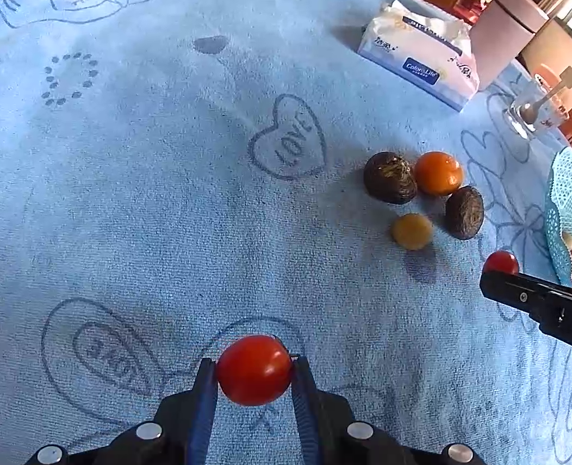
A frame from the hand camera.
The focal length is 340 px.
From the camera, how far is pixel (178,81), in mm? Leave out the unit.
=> 233
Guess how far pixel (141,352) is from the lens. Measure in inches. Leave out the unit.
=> 6.0
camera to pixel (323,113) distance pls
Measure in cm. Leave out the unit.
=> 25.4
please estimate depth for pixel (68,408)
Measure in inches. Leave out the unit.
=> 5.0
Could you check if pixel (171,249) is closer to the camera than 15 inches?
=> Yep
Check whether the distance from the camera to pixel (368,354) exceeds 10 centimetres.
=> Yep
